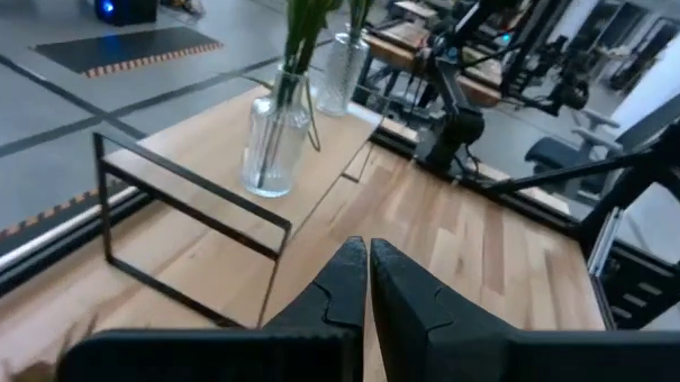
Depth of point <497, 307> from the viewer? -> 57.2 cm
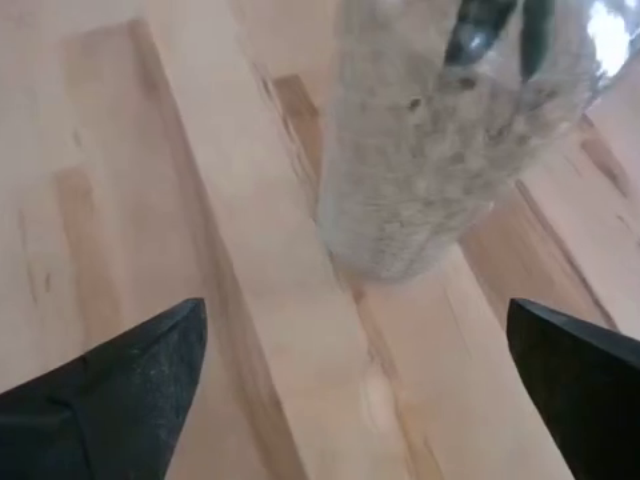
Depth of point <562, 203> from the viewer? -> 18.4 cm
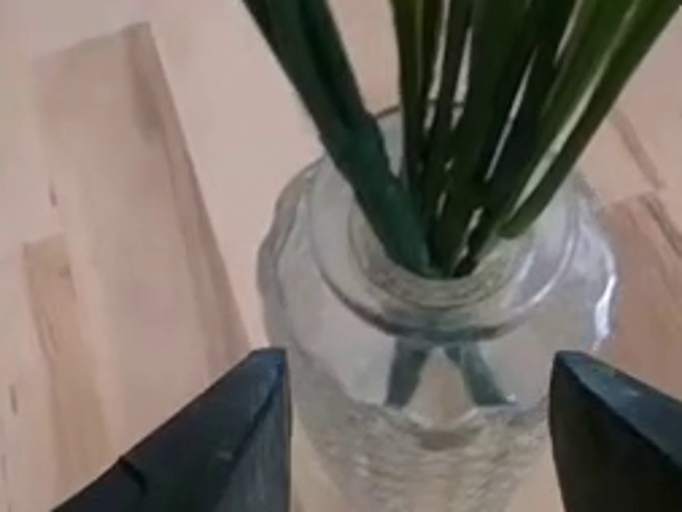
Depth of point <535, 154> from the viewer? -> 9.2 cm
